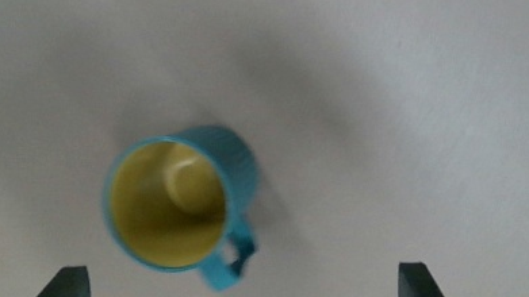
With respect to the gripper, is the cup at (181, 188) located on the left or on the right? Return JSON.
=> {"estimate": "left"}
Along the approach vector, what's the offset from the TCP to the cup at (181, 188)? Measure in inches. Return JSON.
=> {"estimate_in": 9.2}
